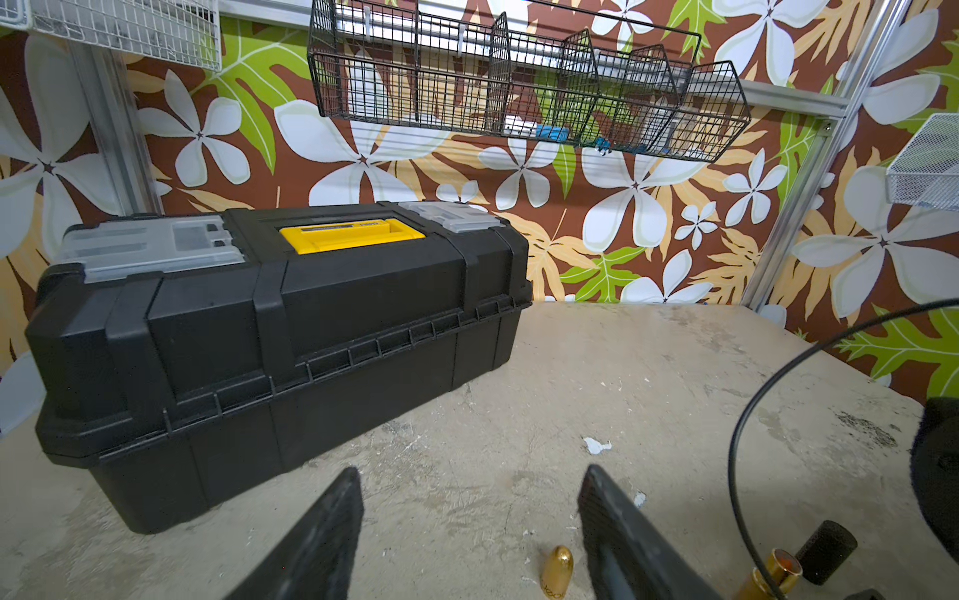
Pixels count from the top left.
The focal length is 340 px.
planar TCP move to the small gold tube at (557, 571) = Right 5.6cm, down 17.6cm.
the white scrap at (594, 446) left or right of hand = Right.
